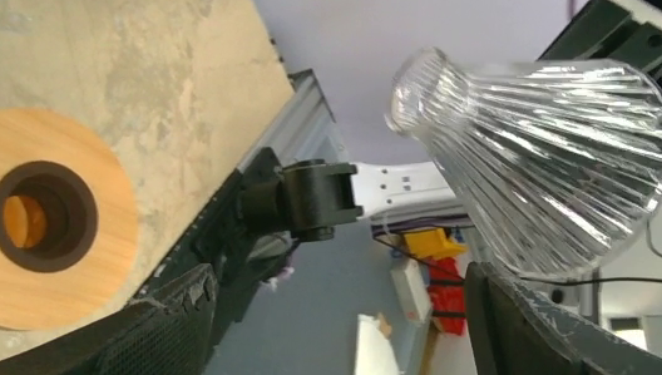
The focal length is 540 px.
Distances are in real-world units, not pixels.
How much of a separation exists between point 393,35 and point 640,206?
651mm

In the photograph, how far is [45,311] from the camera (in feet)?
0.96

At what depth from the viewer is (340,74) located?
0.85 metres

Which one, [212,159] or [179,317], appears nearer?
[179,317]

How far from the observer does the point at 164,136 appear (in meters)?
0.58

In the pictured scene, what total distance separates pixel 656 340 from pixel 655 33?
10.671 feet

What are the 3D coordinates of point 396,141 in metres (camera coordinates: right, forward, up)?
(0.110, 0.888, 0.077)

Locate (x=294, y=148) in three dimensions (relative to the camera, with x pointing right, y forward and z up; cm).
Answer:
(-5.2, 79.5, 5.7)

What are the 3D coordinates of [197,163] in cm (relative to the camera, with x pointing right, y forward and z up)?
(-14.8, 62.2, 2.7)

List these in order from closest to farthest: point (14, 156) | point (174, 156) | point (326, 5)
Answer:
point (14, 156) → point (174, 156) → point (326, 5)

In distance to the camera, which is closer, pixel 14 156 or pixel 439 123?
pixel 439 123

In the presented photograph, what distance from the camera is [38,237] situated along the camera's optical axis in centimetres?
32.1

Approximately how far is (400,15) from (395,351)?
0.58 m

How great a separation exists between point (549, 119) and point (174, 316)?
5.13 inches

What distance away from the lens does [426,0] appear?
0.74m

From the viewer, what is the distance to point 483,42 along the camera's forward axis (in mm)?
745

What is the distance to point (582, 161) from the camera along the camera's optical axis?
0.17 m

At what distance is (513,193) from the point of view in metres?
0.18

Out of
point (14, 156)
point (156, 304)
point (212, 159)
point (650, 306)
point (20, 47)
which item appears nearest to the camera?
point (156, 304)

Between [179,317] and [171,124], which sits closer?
[179,317]

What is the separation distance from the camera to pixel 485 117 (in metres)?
0.17

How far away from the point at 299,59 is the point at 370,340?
46.0 centimetres

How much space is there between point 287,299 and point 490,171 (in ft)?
1.85
